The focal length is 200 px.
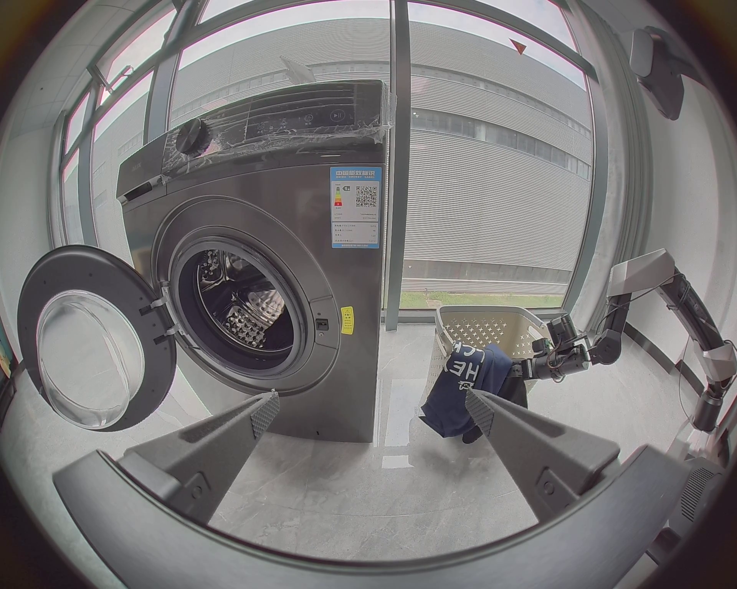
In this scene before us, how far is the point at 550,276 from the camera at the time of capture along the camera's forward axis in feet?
3.803

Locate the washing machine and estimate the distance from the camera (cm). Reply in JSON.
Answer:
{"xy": [308, 252], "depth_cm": 28.4}

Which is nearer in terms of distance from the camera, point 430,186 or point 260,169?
point 260,169

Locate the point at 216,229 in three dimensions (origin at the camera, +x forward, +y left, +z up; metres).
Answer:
(0.274, 0.256, 0.108)

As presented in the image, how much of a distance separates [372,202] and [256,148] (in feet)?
0.581

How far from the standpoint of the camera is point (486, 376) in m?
0.404

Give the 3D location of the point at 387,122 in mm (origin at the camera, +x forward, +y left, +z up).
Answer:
(206, -22, 220)

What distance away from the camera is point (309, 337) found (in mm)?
357

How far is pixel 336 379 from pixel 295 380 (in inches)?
3.90

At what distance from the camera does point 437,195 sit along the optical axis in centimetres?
94.7

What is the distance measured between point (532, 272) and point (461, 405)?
122.6 centimetres

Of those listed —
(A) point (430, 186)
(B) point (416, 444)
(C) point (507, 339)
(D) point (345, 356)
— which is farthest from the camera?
(A) point (430, 186)

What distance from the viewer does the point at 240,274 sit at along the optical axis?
61.7cm

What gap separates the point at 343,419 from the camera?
466mm

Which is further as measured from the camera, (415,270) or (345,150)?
(415,270)

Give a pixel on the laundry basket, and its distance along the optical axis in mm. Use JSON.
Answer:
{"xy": [491, 327], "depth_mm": 678}

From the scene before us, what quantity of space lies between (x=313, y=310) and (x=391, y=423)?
53.1 cm

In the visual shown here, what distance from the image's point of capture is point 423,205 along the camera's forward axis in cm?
97.1

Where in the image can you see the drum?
(242, 308)

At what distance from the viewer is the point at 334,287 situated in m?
0.304
